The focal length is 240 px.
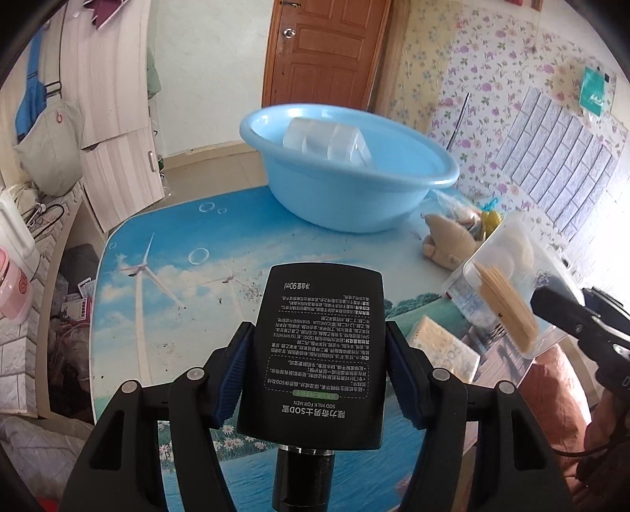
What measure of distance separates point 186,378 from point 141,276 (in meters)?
0.168

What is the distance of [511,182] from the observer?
99.7cm

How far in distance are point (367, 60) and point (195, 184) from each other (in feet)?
5.050

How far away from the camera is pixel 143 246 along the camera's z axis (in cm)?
20.9

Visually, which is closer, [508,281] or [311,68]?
[508,281]

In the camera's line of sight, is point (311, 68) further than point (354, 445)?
Yes

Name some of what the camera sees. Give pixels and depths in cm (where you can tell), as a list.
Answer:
- clear plastic container (327, 141)
- picture-printed tabletop (176, 256): 20.7 cm
- black lotion bottle (319, 354): 9.5 cm
- yellow tissue pack (440, 350): 15.0 cm

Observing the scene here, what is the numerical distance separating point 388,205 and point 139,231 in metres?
0.270

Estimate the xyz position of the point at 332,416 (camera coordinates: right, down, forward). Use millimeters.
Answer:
(6, 58, 79)

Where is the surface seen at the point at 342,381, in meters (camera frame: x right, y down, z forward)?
(0.010, 0.046, 0.088)

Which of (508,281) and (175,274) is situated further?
(175,274)

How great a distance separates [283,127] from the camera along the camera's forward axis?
11.23 inches

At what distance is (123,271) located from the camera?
7.24 inches

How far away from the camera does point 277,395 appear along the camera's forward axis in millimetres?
84

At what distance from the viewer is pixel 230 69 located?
40.75 inches

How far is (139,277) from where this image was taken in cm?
18.4

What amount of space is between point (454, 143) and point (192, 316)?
1.677 metres

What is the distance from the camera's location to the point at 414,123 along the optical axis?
4.757ft
